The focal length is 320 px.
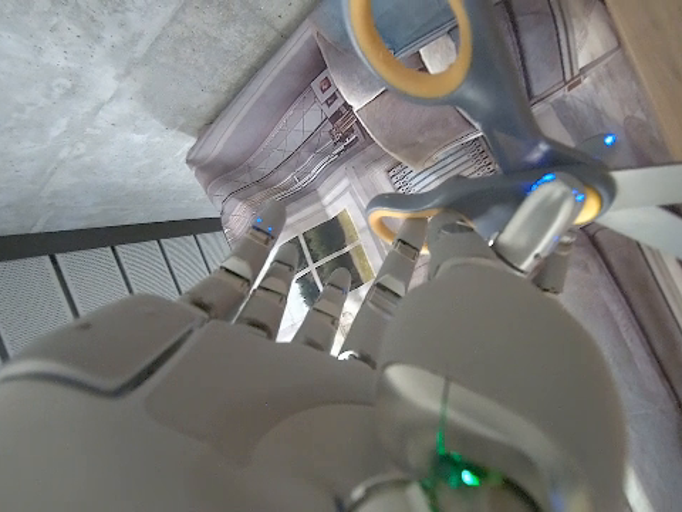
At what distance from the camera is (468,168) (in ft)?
1.959

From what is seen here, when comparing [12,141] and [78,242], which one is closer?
[12,141]

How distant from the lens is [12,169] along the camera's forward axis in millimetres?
791

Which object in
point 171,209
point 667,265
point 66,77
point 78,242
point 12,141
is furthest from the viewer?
point 171,209

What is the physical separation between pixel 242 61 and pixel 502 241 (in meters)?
0.881

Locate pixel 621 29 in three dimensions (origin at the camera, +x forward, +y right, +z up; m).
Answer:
(0.458, 0.402, 0.299)

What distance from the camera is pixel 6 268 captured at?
39.80 inches

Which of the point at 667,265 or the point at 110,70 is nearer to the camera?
the point at 667,265

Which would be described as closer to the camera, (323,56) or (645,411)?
(645,411)

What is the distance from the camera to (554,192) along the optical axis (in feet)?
0.344

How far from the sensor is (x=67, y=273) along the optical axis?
3.731 feet

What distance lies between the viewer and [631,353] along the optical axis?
1.616 feet

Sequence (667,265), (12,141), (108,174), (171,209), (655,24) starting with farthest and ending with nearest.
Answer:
(171,209) > (108,174) > (12,141) > (667,265) > (655,24)

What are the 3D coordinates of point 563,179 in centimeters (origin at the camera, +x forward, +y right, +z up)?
(10.5, 7.4, 2.3)

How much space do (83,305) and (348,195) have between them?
107.1 cm

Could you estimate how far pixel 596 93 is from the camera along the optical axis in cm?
50.5

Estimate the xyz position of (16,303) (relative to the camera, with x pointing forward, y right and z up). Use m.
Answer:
(0.999, -1.024, -0.140)

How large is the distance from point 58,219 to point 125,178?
0.944 feet

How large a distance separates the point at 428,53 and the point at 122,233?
1346mm

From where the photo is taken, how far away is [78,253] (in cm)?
118.7

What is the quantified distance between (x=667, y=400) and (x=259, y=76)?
38.55 inches

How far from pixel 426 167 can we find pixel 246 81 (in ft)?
1.871

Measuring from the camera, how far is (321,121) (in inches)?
28.89
